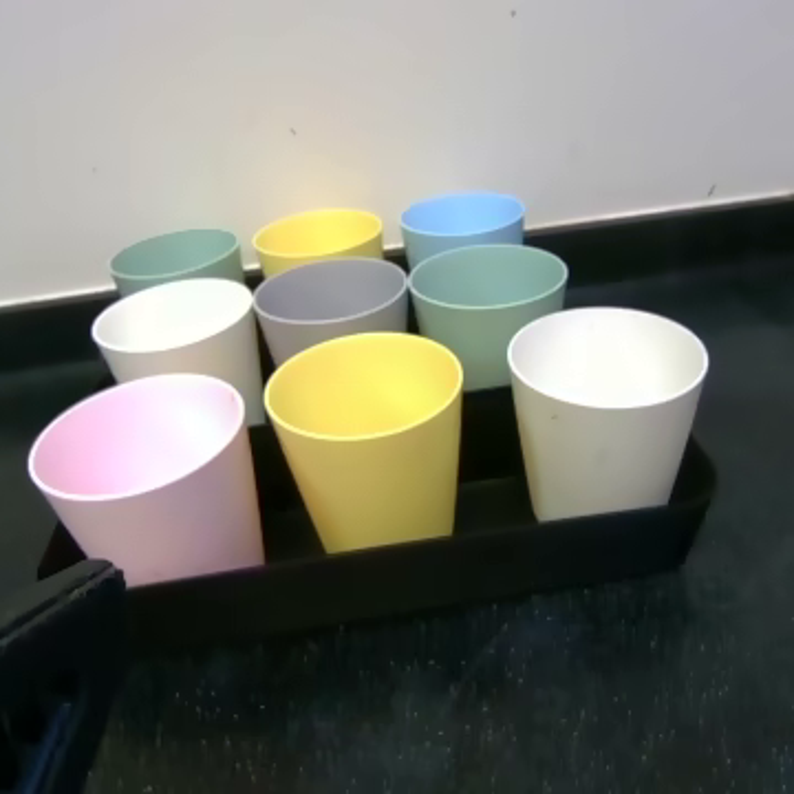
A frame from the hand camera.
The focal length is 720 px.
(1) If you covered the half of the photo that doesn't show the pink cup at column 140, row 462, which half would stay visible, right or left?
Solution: Left
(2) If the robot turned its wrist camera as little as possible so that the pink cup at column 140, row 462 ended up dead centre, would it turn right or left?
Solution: Left
